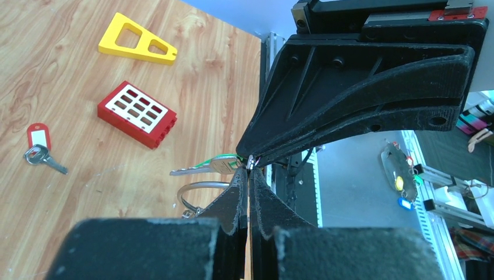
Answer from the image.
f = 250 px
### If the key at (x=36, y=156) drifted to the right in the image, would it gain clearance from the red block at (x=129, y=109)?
No.

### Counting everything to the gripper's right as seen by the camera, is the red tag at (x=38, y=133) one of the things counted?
No.

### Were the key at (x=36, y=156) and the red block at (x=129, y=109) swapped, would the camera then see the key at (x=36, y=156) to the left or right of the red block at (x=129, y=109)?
Right.

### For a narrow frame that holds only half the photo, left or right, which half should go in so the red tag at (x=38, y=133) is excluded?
Right.

